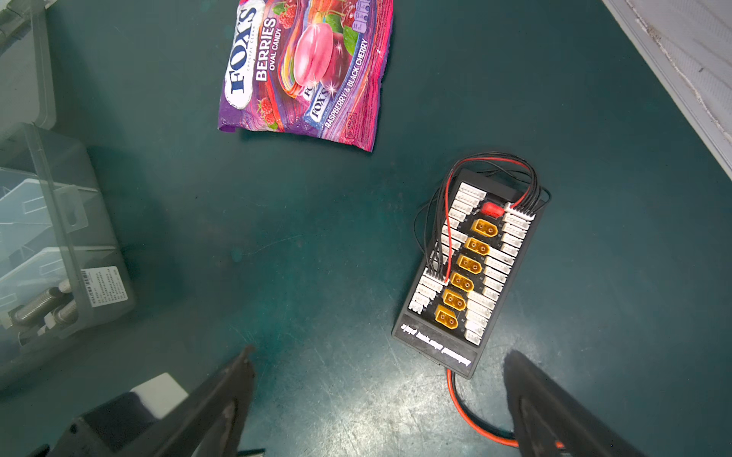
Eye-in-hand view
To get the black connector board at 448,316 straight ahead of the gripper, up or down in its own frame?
down
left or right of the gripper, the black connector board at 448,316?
right
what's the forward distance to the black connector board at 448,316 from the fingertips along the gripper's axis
about 8.3 cm
